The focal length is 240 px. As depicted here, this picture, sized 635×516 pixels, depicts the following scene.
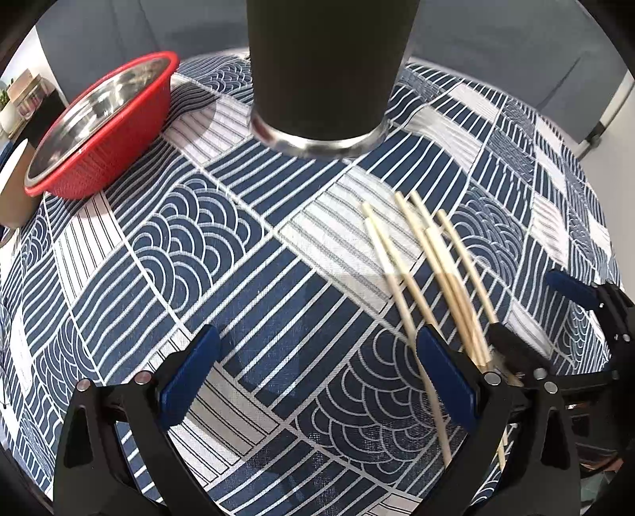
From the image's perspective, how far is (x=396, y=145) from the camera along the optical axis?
17.3 centimetres

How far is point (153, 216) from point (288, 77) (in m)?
0.123

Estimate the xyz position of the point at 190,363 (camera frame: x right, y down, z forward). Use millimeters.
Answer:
(-49, 40, 79)

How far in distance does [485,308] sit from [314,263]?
114 mm

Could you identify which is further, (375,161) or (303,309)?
(375,161)

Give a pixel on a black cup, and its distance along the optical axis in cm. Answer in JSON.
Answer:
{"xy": [326, 72], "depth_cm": 10.6}

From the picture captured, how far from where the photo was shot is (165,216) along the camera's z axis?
136mm

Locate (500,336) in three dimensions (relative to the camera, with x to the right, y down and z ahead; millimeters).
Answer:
(113, 48, 113)

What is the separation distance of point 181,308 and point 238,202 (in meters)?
0.071

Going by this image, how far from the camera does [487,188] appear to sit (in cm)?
16.8

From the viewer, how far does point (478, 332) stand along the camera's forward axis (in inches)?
4.73

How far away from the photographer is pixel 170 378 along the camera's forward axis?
66 mm

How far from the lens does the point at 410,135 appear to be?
179mm

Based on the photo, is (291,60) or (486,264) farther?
(486,264)

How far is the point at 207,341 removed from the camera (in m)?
0.097

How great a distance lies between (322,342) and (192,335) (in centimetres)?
6.8

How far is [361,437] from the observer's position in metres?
0.099

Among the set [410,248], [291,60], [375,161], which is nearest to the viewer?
[291,60]
